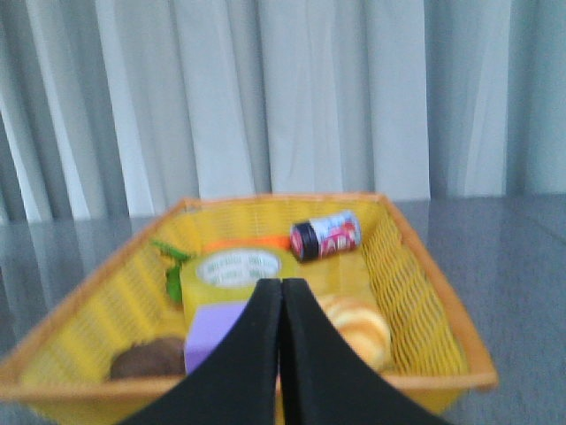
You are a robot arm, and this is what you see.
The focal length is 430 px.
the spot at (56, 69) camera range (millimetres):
689
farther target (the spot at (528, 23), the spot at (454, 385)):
spot at (528, 23)
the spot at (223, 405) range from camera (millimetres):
60
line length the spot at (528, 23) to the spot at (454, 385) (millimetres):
639
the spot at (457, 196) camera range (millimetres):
741
